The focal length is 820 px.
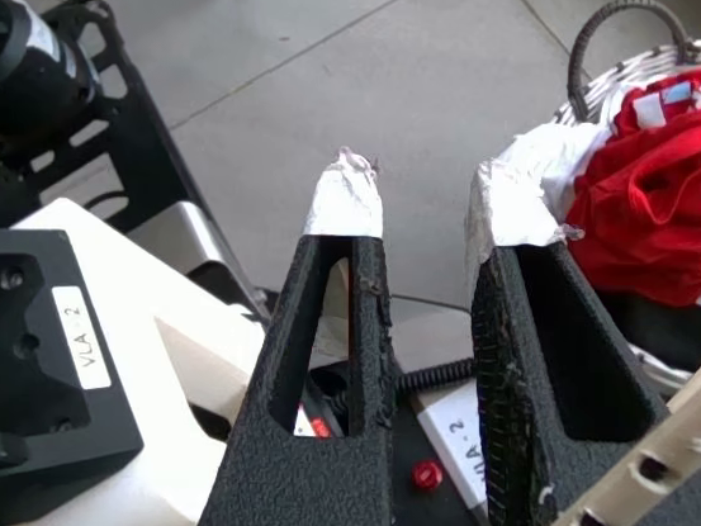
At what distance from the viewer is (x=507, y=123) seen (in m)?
1.180

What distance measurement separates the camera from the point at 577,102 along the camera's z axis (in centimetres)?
80.3

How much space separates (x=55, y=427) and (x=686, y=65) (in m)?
0.722

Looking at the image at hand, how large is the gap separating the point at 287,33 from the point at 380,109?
22.9 centimetres

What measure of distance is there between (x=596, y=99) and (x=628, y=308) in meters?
0.216

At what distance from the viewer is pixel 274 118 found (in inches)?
50.89

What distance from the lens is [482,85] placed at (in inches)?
47.76

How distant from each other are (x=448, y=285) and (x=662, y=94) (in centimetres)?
50.2

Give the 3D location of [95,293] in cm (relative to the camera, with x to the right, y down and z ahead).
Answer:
(-9.9, 1.1, 32.4)

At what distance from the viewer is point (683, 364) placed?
2.309 ft

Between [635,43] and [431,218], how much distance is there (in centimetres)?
39.0

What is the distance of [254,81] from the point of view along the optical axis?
132.7 cm

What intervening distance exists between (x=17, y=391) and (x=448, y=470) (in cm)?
56.4

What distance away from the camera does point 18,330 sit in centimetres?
28.6

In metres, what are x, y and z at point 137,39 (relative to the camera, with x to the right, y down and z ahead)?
(-0.373, -0.393, 1.435)

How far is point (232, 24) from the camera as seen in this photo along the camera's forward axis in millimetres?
1382

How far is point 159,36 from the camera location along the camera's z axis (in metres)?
1.419

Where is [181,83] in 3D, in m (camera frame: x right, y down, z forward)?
(-0.281, -0.302, 1.369)
